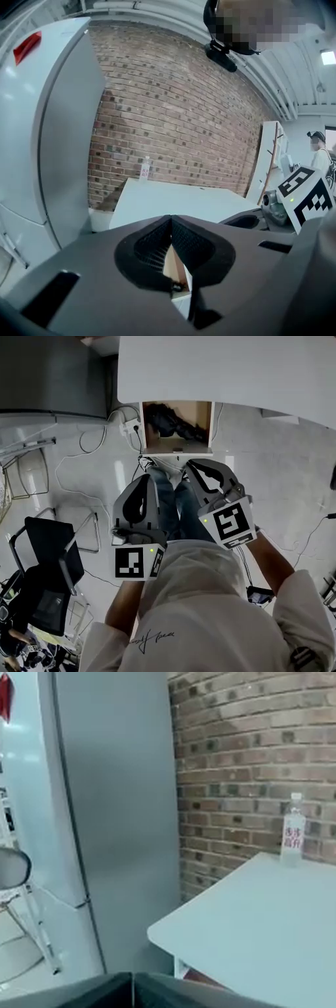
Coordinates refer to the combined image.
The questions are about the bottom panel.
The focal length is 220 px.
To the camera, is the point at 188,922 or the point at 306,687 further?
the point at 306,687

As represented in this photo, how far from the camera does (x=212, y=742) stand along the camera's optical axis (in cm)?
82.2

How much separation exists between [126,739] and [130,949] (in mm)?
774

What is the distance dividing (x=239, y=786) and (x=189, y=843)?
1.113 ft

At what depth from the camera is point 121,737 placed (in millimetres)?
652

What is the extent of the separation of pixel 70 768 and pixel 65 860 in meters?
0.249

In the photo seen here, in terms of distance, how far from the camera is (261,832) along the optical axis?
786 mm

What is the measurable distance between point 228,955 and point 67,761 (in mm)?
564

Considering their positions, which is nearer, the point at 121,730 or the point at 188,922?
the point at 188,922

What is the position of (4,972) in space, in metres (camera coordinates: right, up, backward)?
(-1.000, -0.821, -0.978)

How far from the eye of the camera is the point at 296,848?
0.618 metres

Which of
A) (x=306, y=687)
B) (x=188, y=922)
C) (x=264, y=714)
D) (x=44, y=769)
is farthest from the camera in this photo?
(x=264, y=714)

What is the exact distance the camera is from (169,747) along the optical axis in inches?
33.36

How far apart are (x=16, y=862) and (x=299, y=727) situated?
808 mm

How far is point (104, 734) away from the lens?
0.601 meters

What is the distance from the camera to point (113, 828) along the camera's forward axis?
665 millimetres

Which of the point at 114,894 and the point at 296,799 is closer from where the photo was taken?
the point at 296,799

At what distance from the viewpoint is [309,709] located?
0.586 m

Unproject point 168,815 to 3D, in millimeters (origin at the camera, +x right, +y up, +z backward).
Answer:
(1, 99, -883)

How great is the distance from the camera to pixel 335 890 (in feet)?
1.638

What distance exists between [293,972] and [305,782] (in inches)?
23.16

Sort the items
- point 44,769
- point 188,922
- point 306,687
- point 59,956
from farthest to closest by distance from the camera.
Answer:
point 59,956 → point 306,687 → point 44,769 → point 188,922

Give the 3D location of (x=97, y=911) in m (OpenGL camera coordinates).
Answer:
(-0.222, -0.229, -0.643)
